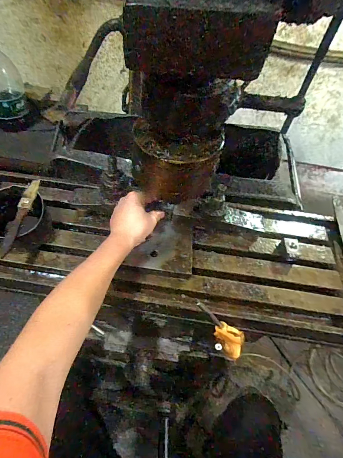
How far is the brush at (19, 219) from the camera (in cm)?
47.8
